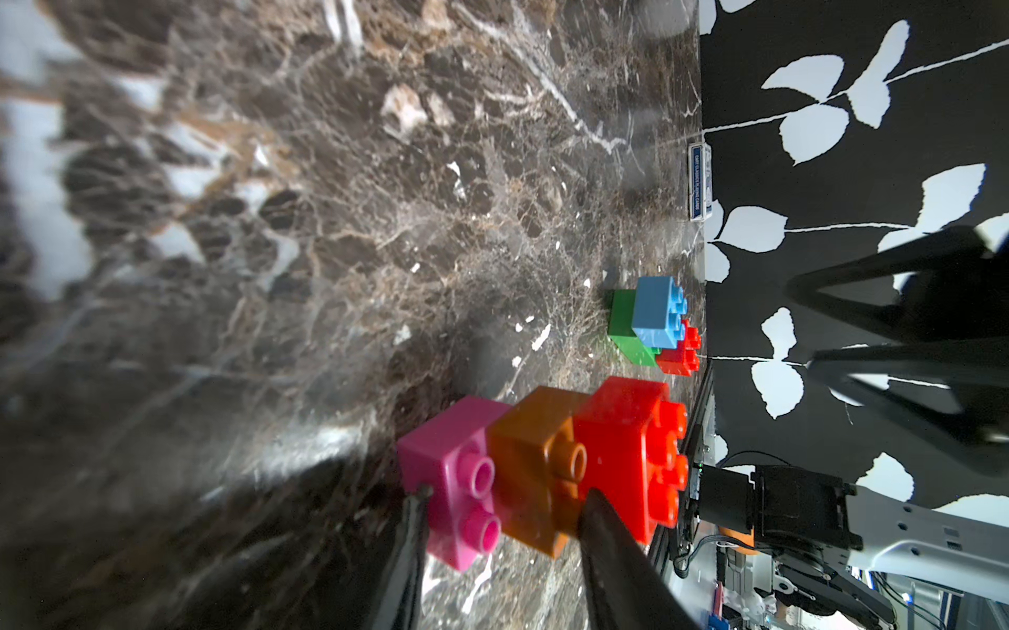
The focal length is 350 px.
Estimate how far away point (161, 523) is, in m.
0.060
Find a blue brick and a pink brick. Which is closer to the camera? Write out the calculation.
Blue brick: at (660, 303), depth ≈ 20.7 cm
Pink brick: at (443, 451), depth ≈ 9.1 cm
Comparison: 9.1 < 20.7
Closer to the camera: pink brick
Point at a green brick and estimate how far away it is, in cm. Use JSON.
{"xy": [636, 350], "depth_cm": 24.7}
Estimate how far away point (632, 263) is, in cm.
27.6
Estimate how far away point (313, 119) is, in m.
0.080
